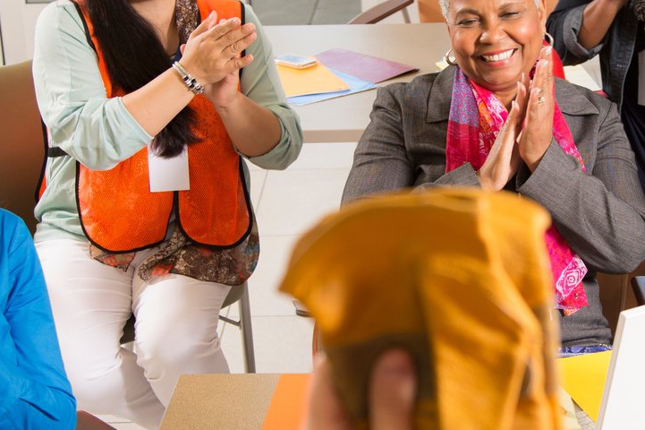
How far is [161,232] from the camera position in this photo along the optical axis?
2.91m

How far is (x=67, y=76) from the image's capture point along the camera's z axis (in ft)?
9.45

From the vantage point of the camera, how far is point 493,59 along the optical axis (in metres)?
2.54

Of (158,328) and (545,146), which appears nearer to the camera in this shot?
(545,146)

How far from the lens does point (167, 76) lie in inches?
108

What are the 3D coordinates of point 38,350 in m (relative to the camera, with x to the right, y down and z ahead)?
(-0.46, 0.22, 2.15)

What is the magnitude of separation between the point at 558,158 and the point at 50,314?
3.09ft

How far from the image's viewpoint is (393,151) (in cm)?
258

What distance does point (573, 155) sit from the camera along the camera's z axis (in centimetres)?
245

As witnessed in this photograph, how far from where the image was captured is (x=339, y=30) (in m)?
4.06

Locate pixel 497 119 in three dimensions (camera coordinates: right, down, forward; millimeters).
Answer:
(353, -192, 2516)

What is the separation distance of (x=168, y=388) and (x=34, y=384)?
82cm

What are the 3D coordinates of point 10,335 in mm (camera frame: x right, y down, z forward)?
(-504, 197, 2144)

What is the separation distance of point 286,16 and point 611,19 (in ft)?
12.0

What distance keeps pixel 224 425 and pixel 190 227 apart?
1015 millimetres

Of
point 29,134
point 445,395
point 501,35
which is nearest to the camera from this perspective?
point 445,395

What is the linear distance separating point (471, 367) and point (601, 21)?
8.53 feet

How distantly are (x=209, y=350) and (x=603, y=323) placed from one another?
0.93m

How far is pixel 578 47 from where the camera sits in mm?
3178

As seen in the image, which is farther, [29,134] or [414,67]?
[414,67]

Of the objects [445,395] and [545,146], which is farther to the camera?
[545,146]

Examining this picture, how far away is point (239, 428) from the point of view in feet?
6.37

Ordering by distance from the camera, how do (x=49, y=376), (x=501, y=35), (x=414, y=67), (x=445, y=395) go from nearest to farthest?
(x=445, y=395) → (x=49, y=376) → (x=501, y=35) → (x=414, y=67)
